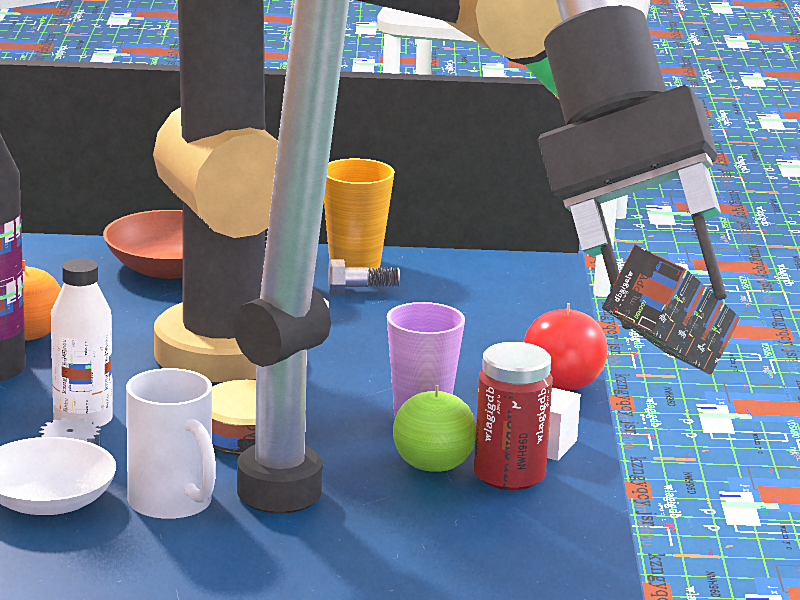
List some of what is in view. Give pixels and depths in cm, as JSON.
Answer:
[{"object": "bottle", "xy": [81, 346], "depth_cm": 195.7}, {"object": "bowl", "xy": [53, 474], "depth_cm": 189.7}]

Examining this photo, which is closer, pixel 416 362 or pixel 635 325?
pixel 635 325

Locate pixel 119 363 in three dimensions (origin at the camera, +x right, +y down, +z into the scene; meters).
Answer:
(-0.258, 0.058, 2.114)

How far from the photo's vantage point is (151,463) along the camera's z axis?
183.0cm

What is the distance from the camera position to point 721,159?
461.8 centimetres

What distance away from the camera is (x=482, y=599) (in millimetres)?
1749

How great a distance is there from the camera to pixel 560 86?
5.241 ft

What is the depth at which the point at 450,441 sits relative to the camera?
6.247 ft

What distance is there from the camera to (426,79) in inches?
99.20

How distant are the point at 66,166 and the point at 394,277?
1.568 ft

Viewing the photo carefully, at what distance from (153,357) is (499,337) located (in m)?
0.331

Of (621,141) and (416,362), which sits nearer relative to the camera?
(621,141)

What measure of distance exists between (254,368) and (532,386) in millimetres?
315

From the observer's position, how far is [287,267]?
5.850 feet

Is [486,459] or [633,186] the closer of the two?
[633,186]

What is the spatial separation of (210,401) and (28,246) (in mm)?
593

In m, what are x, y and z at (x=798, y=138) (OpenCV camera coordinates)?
(0.823, -0.334, 4.755)

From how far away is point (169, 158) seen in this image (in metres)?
2.051
